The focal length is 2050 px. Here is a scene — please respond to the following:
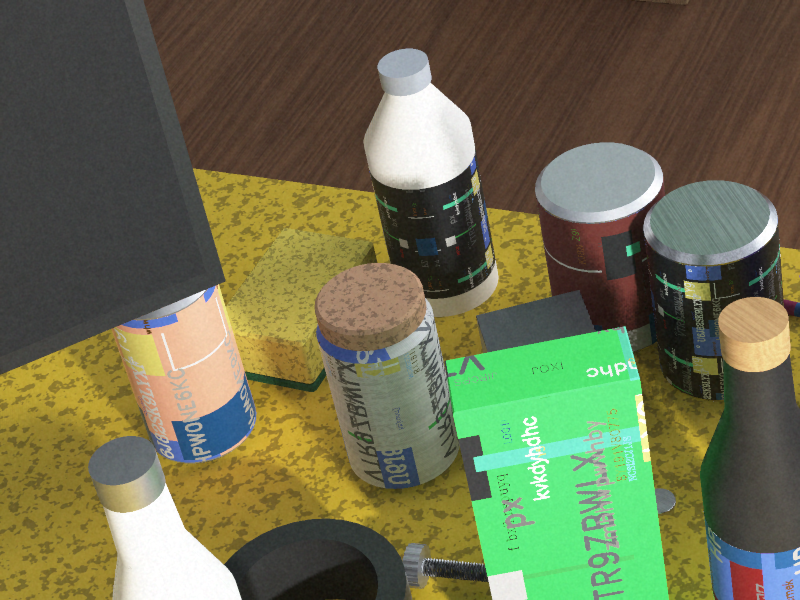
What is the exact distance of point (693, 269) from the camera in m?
1.118

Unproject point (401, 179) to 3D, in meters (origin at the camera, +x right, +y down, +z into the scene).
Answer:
(0.001, -0.071, 1.217)

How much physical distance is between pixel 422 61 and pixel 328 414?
218mm

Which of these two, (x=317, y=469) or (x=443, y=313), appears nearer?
(x=317, y=469)

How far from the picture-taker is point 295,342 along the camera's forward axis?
1.226 metres

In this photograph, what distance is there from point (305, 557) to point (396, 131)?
0.266 m

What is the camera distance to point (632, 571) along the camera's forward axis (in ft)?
3.348

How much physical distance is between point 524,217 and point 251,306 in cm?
20.2

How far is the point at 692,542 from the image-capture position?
3.626 ft

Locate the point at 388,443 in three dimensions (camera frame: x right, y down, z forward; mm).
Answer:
(-6, 80, 1143)

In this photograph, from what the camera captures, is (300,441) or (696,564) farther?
(300,441)

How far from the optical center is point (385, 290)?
111.8 cm

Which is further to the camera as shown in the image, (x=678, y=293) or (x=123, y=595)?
(x=678, y=293)

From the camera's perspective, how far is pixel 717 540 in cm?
95.3

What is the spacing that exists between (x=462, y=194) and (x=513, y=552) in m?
0.295

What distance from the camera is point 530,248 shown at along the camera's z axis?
1.320 m

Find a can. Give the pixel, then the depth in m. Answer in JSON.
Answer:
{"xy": [188, 378], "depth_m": 1.172}

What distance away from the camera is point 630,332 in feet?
3.974
